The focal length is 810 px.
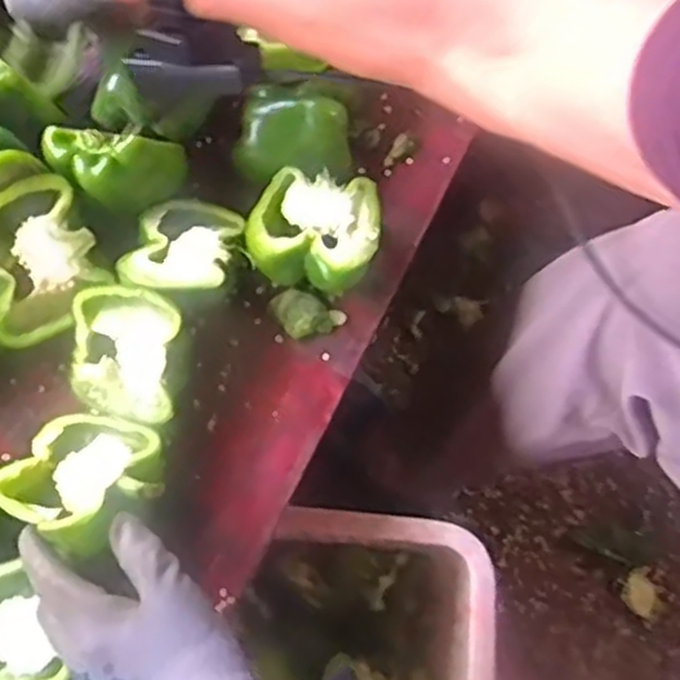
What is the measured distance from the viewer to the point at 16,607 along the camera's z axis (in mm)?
461

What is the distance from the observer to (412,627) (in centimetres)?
72.0

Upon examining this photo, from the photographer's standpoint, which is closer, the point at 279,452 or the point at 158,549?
the point at 158,549

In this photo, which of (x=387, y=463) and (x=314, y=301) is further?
(x=387, y=463)

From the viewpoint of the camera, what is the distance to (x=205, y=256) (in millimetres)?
505

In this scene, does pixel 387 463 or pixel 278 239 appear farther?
pixel 387 463

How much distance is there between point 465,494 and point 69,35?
584mm

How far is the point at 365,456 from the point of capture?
0.82 m

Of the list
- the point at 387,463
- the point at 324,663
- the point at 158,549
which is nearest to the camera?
the point at 158,549

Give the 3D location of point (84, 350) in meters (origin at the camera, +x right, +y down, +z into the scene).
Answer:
(-0.156, 0.006, 0.494)

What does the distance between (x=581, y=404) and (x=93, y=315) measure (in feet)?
1.10

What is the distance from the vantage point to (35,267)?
0.49 meters

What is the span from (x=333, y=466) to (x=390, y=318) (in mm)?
185

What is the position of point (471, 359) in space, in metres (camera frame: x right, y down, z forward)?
(0.144, 0.021, 0.898)

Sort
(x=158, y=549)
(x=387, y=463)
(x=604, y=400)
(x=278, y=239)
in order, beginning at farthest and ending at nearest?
(x=387, y=463)
(x=604, y=400)
(x=278, y=239)
(x=158, y=549)

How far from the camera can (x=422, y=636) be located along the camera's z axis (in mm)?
712

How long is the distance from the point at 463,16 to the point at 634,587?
688mm

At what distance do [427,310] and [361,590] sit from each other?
1.019ft

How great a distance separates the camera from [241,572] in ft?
1.62

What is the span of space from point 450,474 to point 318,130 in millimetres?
444

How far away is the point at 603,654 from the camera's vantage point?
0.83 meters

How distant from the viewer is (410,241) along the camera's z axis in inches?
21.87

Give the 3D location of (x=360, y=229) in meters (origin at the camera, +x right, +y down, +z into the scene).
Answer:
(0.013, -0.070, 0.515)
